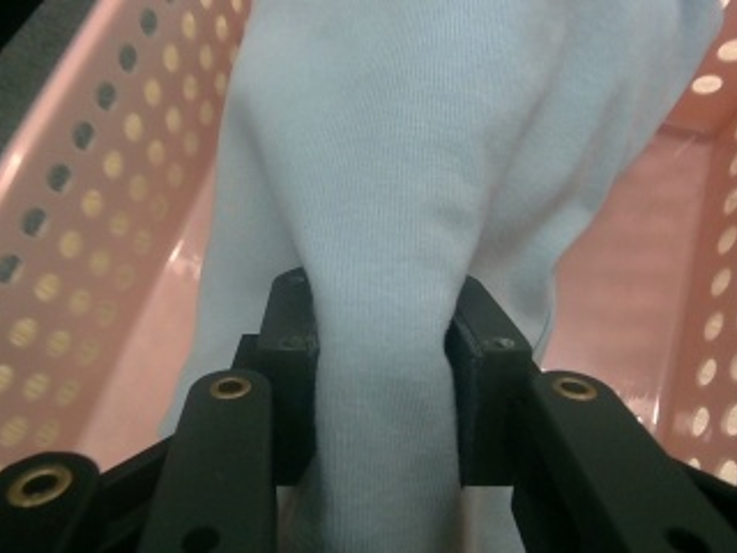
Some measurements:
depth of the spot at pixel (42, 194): 136 millimetres.
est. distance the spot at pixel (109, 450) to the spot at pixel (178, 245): 84 millimetres.
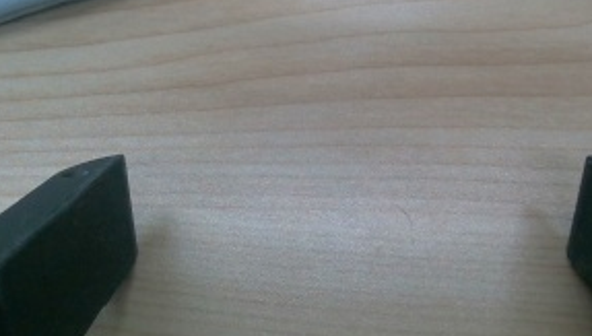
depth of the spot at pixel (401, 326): 92 millimetres.
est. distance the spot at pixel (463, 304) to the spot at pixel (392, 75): 58 millimetres.
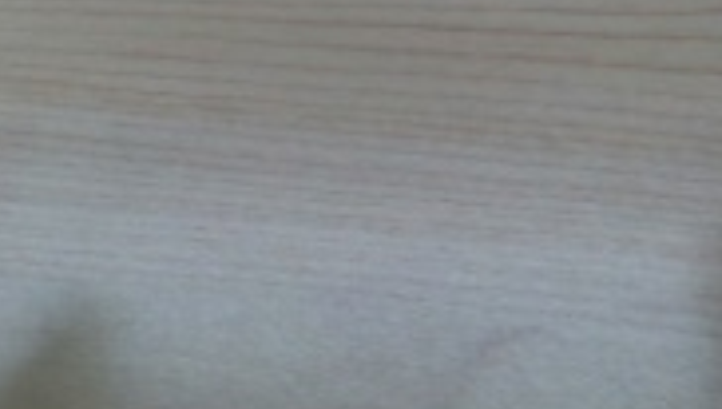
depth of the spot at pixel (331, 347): 103 millimetres.
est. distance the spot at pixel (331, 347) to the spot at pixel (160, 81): 44 millimetres.
